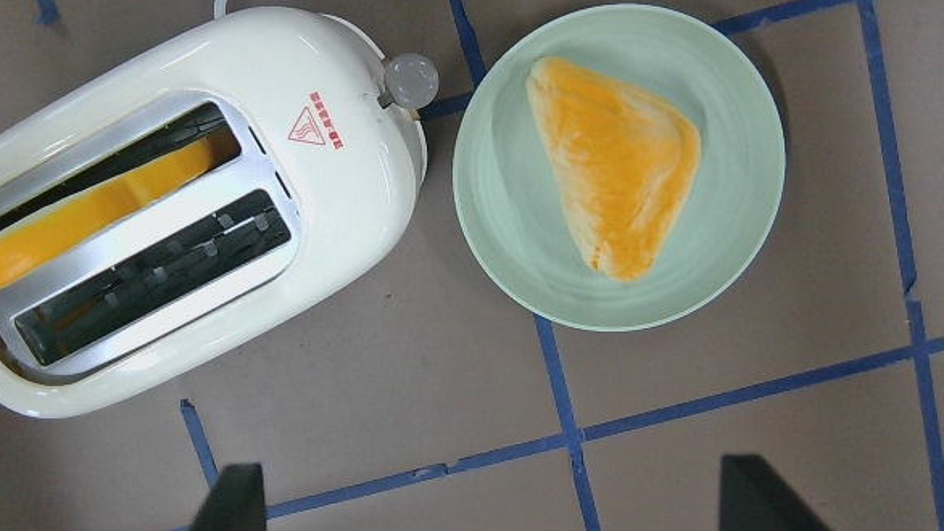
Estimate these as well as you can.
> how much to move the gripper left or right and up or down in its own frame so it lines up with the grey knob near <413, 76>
left 2.1 cm / up 9.9 cm
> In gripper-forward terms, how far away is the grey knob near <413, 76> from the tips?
17.6 cm
